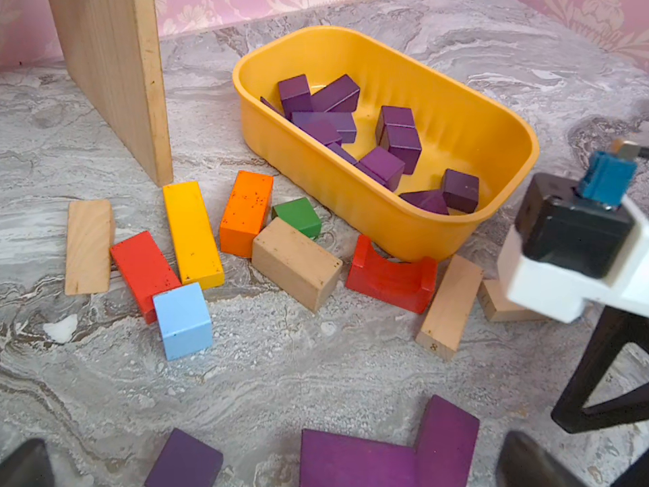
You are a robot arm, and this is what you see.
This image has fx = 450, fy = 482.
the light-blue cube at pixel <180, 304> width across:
1 inch
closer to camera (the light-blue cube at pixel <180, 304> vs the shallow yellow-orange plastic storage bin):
the light-blue cube
